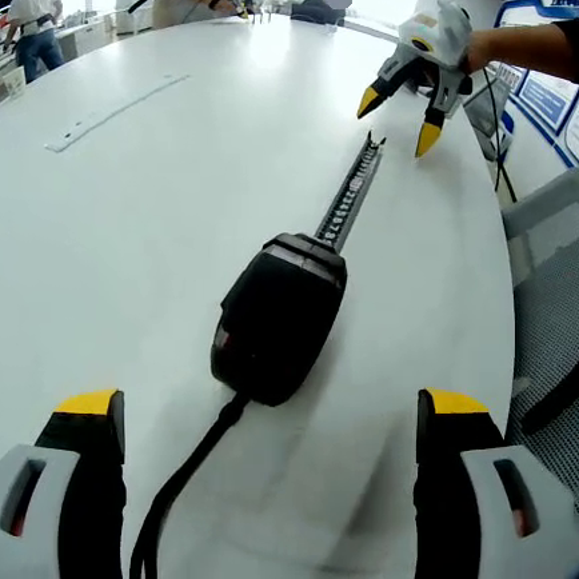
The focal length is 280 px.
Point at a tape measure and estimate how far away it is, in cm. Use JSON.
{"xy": [279, 316], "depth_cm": 10.7}
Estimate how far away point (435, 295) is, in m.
0.226
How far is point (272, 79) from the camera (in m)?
0.458
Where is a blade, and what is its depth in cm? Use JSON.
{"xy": [351, 192], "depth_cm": 26.8}
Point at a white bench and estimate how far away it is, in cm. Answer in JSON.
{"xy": [59, 247], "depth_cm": 20.0}
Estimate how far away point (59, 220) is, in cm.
21.6
